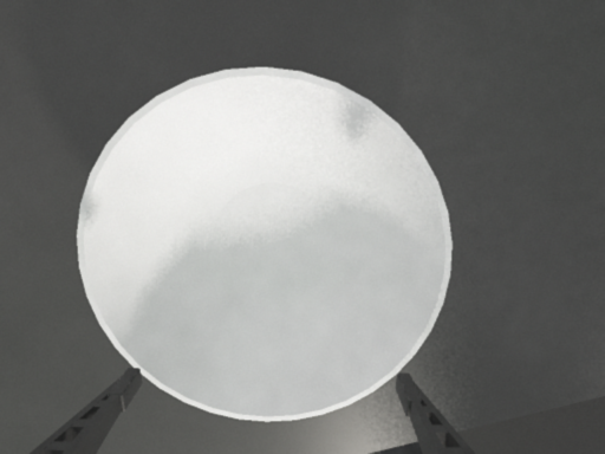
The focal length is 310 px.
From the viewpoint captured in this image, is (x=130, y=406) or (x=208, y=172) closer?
(x=208, y=172)

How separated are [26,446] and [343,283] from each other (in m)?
0.269

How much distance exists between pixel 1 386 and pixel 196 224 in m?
0.191

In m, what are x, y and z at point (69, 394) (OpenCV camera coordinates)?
(-0.166, 0.119, 0.219)

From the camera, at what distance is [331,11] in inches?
6.28

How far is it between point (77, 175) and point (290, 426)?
0.220 metres

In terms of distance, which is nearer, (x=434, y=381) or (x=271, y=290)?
(x=271, y=290)

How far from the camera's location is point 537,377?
215 millimetres

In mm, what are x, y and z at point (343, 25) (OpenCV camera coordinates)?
(21, -106, 161)

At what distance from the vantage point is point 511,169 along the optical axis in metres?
0.180

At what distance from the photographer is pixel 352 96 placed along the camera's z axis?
12.6cm

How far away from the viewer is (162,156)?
0.498 ft

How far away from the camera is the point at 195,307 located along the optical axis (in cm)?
18.6

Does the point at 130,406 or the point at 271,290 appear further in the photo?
the point at 130,406

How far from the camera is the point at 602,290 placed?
19.9 centimetres

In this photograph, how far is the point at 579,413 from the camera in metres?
1.018

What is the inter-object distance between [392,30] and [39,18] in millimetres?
185
